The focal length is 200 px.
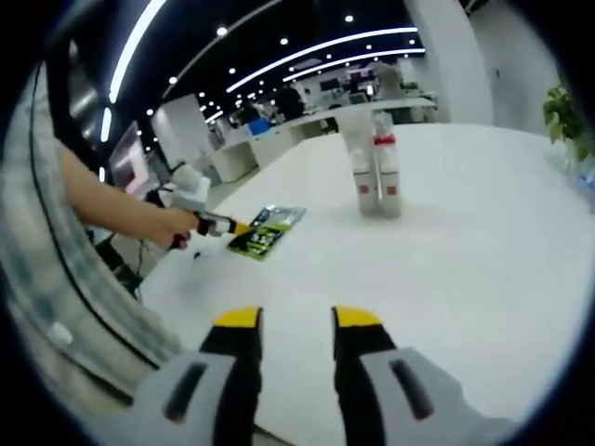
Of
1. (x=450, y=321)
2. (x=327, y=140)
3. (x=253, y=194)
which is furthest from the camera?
(x=327, y=140)

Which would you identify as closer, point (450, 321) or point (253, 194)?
point (450, 321)

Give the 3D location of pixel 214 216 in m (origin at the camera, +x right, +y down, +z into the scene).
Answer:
(-0.157, -0.009, 0.345)

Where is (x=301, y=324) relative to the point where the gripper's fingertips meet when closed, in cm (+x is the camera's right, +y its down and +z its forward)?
(-0.7, 7.1, 8.8)

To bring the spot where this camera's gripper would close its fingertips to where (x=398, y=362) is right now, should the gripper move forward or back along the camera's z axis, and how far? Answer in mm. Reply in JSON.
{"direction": "back", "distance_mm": 78}

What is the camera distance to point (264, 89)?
4888mm

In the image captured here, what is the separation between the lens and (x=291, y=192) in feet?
1.764

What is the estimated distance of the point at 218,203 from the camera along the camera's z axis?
2.901m

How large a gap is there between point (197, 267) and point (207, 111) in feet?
18.459

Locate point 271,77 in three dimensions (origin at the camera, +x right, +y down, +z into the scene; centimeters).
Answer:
(-79.0, -440.8, 474.2)

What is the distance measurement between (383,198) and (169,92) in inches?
195.35

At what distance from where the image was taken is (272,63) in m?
3.871

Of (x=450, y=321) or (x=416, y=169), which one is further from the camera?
(x=416, y=169)

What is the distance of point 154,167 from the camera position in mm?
4399

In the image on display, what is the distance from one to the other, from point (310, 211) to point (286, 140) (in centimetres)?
248.4

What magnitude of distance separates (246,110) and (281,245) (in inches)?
149.44

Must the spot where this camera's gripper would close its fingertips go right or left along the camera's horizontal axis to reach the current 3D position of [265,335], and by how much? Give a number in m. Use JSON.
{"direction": "left", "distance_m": 0.052}

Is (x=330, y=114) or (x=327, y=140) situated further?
(x=330, y=114)

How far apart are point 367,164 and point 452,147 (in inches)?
17.85

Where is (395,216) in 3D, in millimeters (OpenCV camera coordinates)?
(172, -8, 314)

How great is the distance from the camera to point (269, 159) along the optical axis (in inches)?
115.43

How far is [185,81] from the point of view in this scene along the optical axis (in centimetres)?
294.1

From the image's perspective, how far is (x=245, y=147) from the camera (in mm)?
3685

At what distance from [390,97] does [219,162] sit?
3583 mm

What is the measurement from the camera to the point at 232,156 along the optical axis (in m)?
3.514

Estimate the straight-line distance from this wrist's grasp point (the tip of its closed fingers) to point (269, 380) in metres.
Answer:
0.126

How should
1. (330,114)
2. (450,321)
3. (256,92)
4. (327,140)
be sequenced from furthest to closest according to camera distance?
(256,92), (330,114), (327,140), (450,321)
